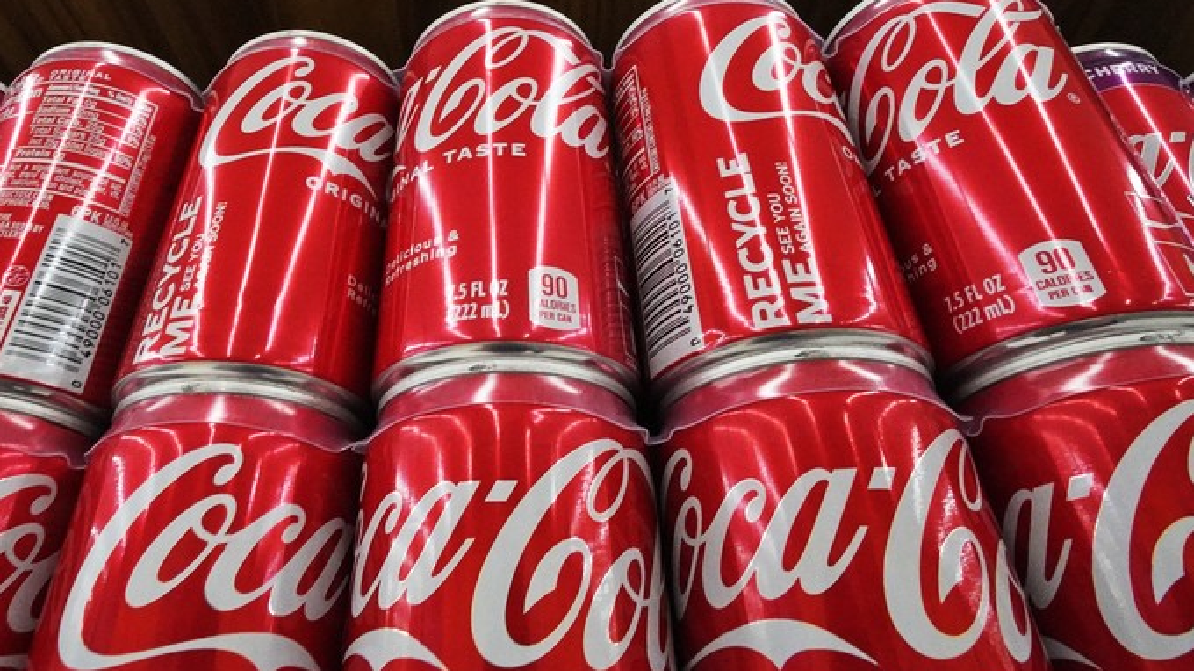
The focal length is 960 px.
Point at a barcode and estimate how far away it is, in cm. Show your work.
Location: (666, 281)
Endpoints: (662, 183), (673, 362)
Size in pixels = sqrt((673 - 662)^2 + (362 - 183)^2) = 179 px
Real size: about 3.7 cm
Distance from the camera = focal length * real size / size in pixels = 960 * 3.7 / 179 = 19.8 cm
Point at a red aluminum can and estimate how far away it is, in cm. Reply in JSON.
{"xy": [857, 629], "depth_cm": 15.1}
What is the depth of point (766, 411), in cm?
16.9
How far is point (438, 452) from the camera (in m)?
0.168
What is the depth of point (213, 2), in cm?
28.5
